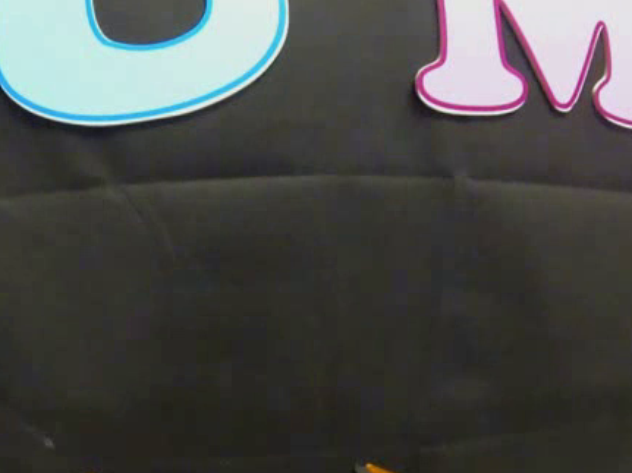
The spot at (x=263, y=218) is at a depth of 447 millimetres.
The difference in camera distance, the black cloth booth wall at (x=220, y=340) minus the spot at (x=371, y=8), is 74 millimetres.
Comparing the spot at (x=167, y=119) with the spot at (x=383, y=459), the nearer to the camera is the spot at (x=167, y=119).
